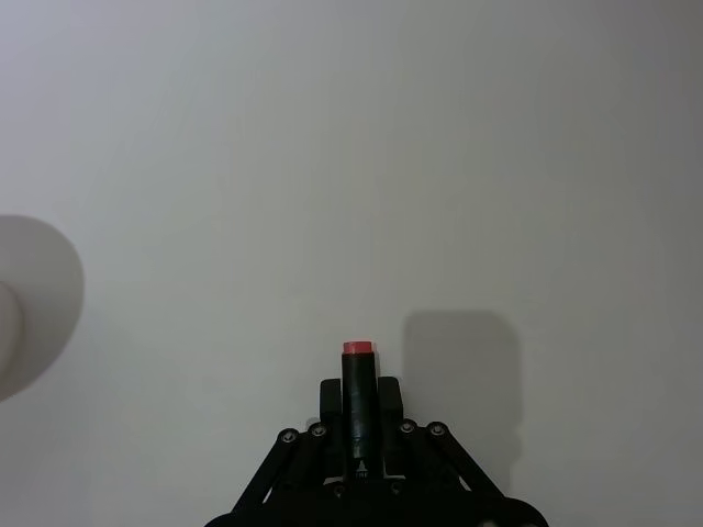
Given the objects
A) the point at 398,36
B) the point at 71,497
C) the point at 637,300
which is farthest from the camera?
the point at 398,36

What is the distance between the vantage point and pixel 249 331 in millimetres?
192

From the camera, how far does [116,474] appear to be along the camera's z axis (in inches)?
6.91

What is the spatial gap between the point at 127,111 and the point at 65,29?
2.75 inches

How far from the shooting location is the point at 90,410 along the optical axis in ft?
0.595

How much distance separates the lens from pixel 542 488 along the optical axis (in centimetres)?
17.9

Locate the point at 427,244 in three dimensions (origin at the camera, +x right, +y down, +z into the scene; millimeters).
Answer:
(37, -9, 205)

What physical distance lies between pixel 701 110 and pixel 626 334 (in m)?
0.133

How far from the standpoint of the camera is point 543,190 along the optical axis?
0.702ft

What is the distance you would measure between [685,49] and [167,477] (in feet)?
1.112

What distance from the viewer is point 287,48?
9.28 inches

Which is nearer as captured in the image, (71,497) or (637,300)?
(71,497)

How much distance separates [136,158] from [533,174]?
19.9cm

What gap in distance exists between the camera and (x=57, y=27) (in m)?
0.240

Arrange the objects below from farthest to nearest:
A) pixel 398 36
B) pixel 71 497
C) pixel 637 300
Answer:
pixel 398 36 → pixel 637 300 → pixel 71 497

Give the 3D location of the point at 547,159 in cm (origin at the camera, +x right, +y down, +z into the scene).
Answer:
(10.1, -5.3, 21.8)

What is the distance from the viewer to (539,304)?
0.199 metres

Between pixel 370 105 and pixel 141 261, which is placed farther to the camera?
pixel 370 105

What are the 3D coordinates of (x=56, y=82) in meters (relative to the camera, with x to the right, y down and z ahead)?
(-0.156, -0.097, 0.229)

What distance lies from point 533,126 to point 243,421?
0.659 feet

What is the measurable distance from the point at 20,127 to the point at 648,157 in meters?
0.324

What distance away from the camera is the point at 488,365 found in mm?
192

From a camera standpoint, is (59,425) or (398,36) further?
(398,36)
